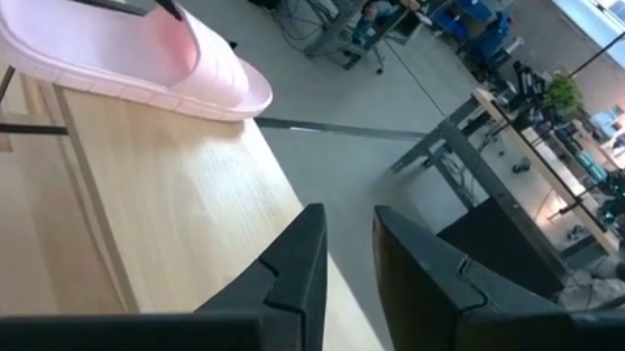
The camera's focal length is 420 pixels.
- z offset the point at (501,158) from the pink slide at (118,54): 2.5m
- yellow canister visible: 0
